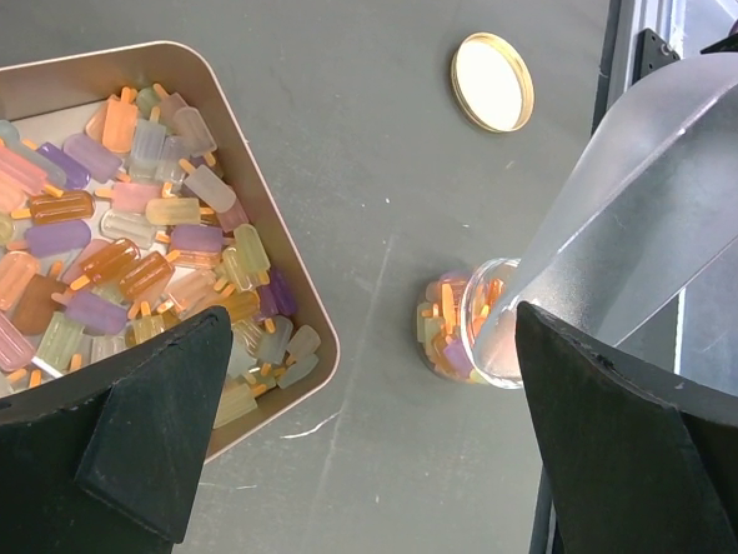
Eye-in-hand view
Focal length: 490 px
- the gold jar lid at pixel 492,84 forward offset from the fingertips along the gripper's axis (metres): 0.29
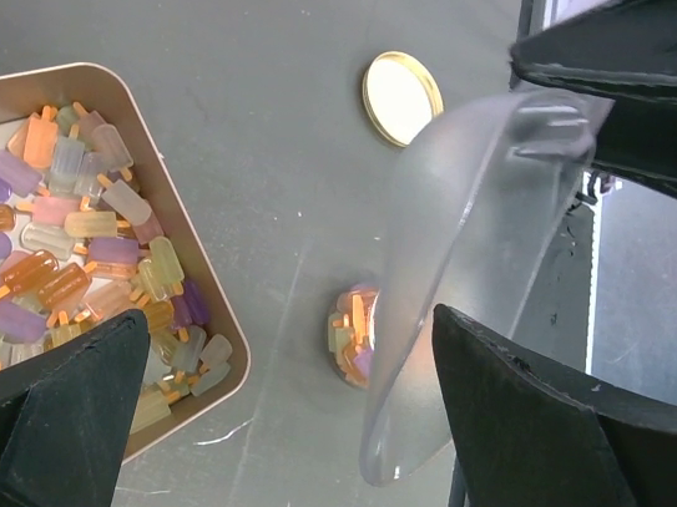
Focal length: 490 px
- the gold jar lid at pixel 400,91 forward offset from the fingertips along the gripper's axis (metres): 0.30
